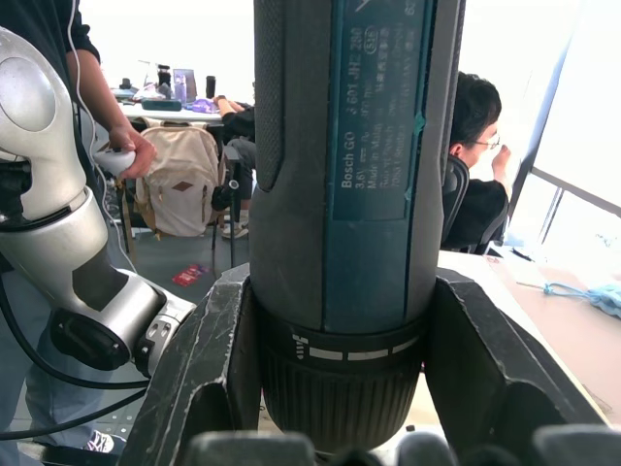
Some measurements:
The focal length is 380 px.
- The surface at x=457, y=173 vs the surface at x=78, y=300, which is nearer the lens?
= surface at x=78, y=300
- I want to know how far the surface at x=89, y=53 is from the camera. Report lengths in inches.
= 28.6
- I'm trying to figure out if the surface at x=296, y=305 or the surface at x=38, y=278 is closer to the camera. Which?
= surface at x=296, y=305
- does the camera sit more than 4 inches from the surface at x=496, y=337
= Nope
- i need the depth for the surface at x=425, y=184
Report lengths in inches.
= 2.6
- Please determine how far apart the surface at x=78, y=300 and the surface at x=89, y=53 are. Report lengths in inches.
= 25.5
